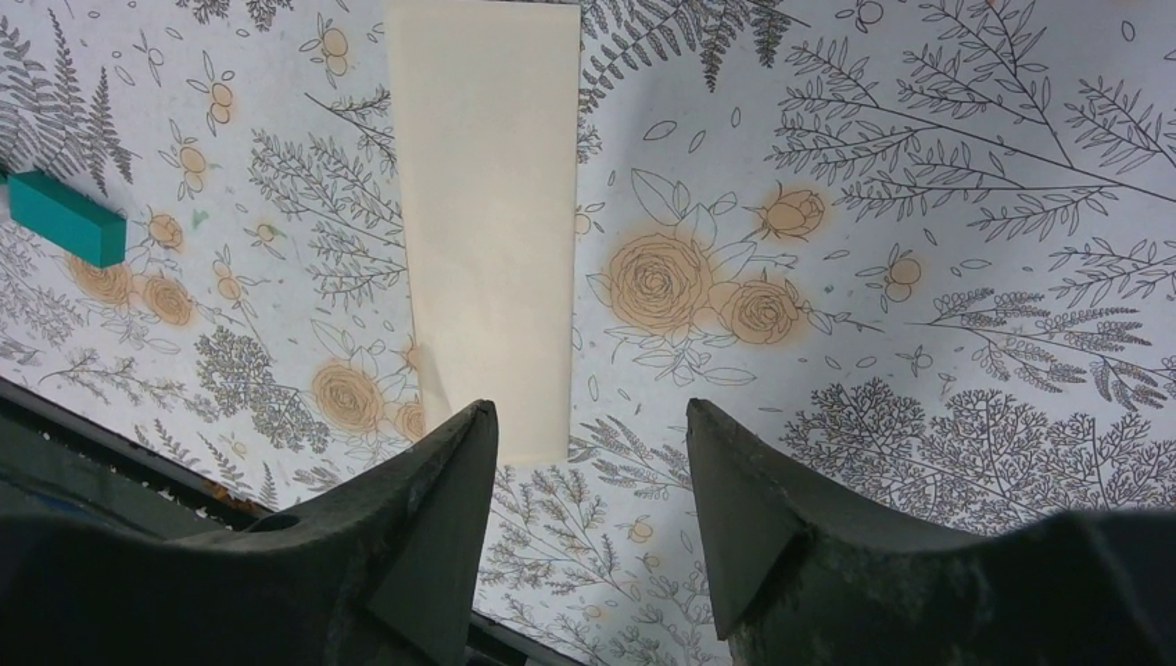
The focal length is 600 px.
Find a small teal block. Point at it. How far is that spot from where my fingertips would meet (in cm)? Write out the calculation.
Where the fingertips would meet: at (590, 413), depth ≈ 14.9 cm
Small teal block: at (54, 211), depth ≈ 28.0 cm
Ahead = object depth − fingertip depth = 28.0 − 14.9 = 13.1 cm
Right of the fingertips ≈ -25.4 cm
Down from the fingertips ≈ -7.9 cm
Straight-line distance = √(ahead² + right² + down²) = √(13.1² + (-25.4)² + (-7.9)²) = 29.7 cm
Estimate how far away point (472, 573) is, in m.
0.122
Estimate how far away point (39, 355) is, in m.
0.348
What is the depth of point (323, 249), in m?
0.268
